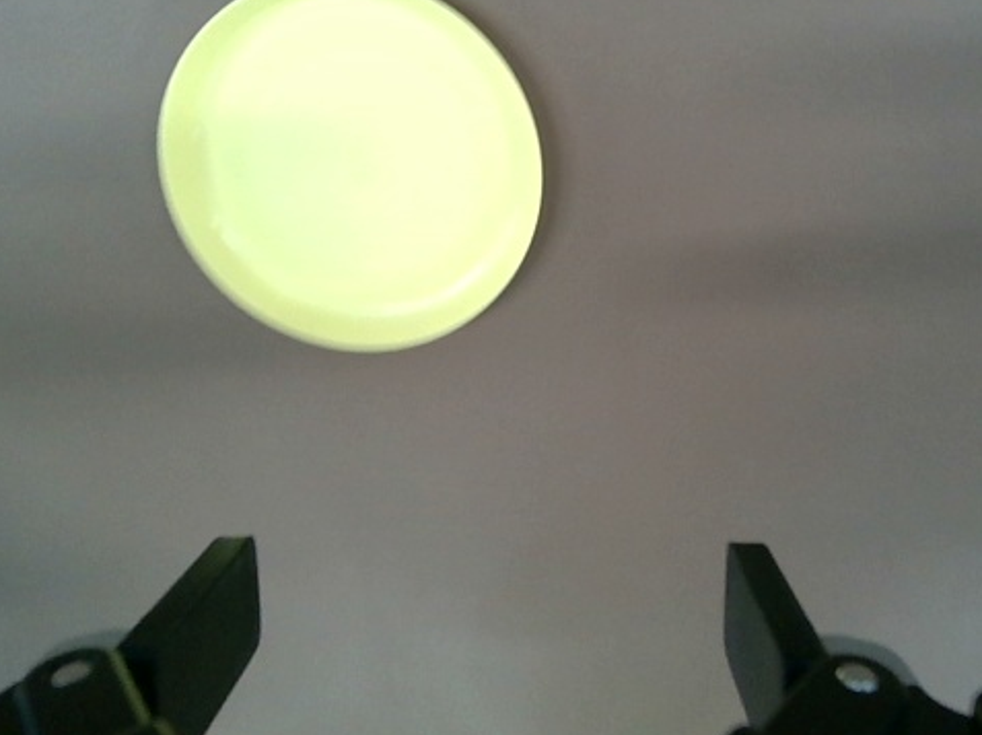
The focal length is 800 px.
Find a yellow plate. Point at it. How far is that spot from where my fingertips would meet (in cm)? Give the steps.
Where the fingertips would meet: at (500, 563), depth ~ 16.4 cm
Yellow plate: at (353, 165), depth ~ 39.5 cm
Forward = object depth - fingertip depth = 39.5 - 16.4 = 23.1 cm
Right of the fingertips ~ -8.8 cm
Down from the fingertips ~ -11.3 cm
Total distance = sqrt(forward**2 + right**2 + down**2) = sqrt(23.1**2 + (-8.8)**2 + (-11.3)**2) = 27.2 cm
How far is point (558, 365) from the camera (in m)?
0.436
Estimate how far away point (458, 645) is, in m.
0.513
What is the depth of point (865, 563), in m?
0.478
